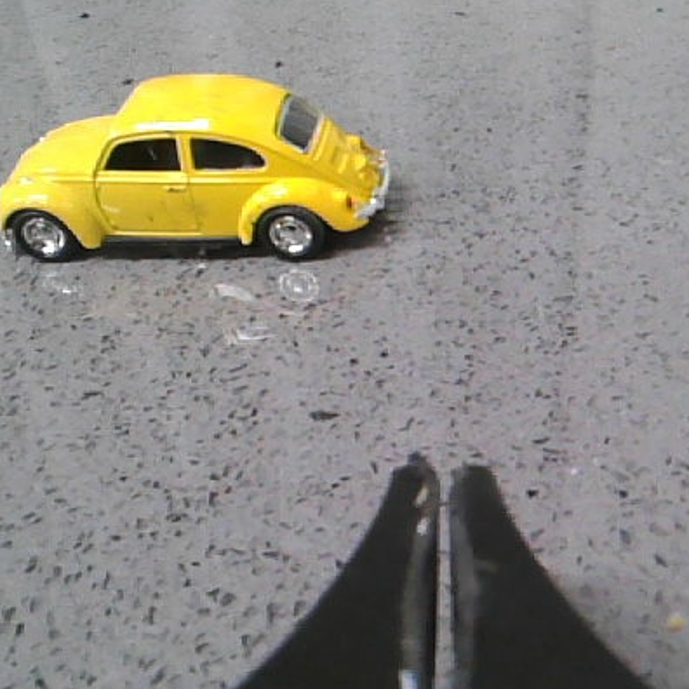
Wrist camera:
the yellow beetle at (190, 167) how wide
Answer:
~4.7 cm.
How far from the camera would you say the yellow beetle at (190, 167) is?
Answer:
~22.8 cm.
